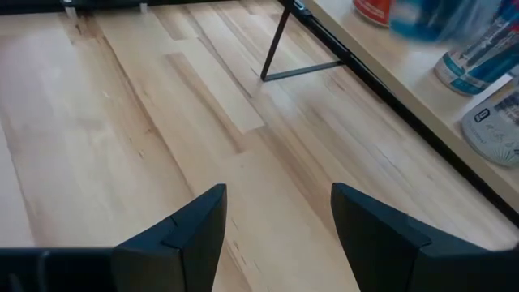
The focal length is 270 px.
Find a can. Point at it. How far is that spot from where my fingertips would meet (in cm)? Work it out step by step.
Where the fingertips would meet: pixel (282, 193), depth: about 10.9 cm
Can: pixel (471, 67), depth: about 24.7 cm
Ahead = object depth - fingertip depth = 24.7 - 10.9 = 13.8 cm
Right of the fingertips: about 19.2 cm
Down from the fingertips: about -9.4 cm
Straight-line distance = sqrt(ahead^2 + right^2 + down^2) = sqrt(13.8^2 + 19.2^2 + (-9.4)^2) = 25.4 cm
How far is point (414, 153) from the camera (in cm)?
42.4
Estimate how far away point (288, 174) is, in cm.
33.3
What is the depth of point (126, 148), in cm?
29.5
